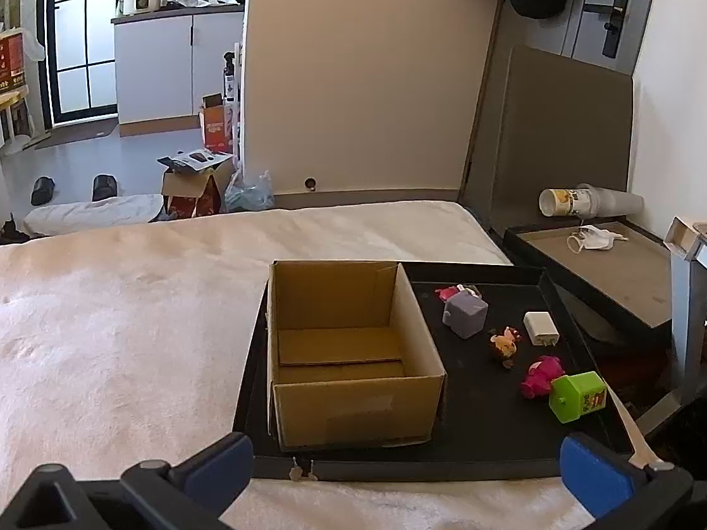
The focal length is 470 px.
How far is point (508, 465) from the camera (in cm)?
43.4
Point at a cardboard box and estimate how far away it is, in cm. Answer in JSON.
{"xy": [353, 356], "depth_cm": 55.0}
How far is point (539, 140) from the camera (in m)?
0.977
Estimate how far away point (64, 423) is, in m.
0.408
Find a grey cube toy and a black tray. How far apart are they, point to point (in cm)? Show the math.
Grey cube toy: pixel (465, 310), depth ≈ 59.6 cm
Black tray: pixel (494, 433), depth ≈ 49.8 cm
Offset in the image plane ≈ 13.8 cm
Depth offset = 59.6 - 49.8 = 9.8 cm
Total distance = √(offset in the image plane² + depth offset²) = √(13.8² + 9.8²) = 16.9 cm
